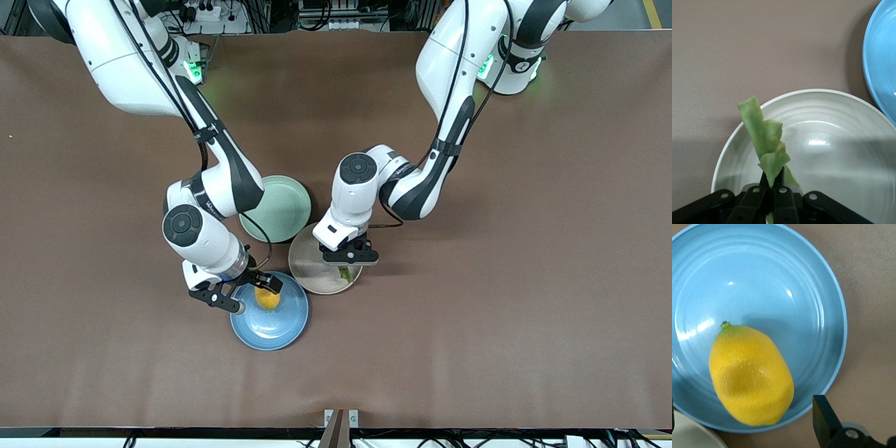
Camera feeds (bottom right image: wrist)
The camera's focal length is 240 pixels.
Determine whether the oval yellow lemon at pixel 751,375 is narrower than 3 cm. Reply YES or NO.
NO
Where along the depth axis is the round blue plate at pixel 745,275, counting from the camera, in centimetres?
approx. 22.6 cm
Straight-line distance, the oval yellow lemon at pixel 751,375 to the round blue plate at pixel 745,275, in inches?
approx. 3.9 in
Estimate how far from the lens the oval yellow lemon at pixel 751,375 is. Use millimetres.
approx. 172 mm
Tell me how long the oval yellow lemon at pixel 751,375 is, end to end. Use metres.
approx. 0.092 m
